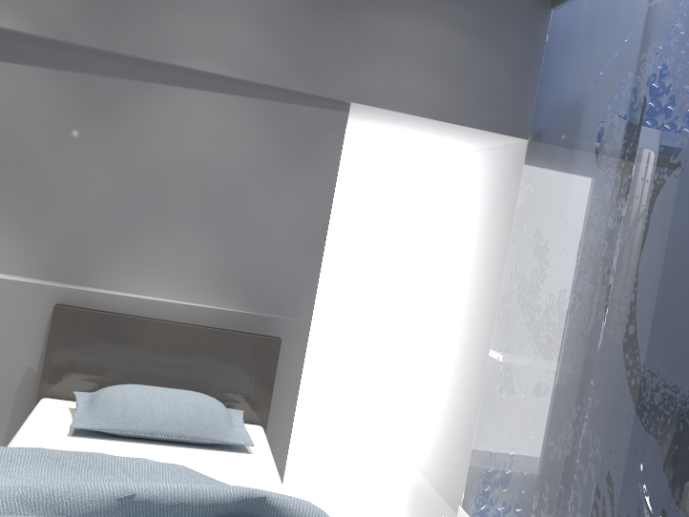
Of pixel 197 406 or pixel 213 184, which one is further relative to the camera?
pixel 213 184

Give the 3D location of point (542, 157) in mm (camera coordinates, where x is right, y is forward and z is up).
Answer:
(964, 4110, 491)

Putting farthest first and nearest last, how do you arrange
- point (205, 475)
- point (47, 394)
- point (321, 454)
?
point (321, 454) > point (47, 394) > point (205, 475)

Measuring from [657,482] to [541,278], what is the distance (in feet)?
4.34

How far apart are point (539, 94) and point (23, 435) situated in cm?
287

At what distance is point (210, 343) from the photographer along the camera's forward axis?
3897 mm

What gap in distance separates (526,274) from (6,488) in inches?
102

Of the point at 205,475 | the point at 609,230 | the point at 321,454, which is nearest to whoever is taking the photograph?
the point at 205,475

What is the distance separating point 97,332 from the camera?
12.5 feet

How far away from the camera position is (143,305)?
13.0ft

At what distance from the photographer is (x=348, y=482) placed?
4726mm

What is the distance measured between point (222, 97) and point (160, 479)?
76.8 inches

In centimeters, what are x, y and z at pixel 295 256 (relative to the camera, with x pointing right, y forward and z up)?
(-24, 416, 1)

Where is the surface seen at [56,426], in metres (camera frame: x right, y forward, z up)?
(-1.12, 3.32, -0.66)

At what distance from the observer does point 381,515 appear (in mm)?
4263

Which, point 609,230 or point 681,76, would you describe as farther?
point 609,230

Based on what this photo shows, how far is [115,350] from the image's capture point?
3815 millimetres

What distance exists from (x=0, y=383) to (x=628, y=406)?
2666mm

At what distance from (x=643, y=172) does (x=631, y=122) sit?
0.26 m

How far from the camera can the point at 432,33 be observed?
4.19m

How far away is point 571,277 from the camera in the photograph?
361 cm

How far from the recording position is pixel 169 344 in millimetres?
3860

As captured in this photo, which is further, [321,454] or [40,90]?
[321,454]
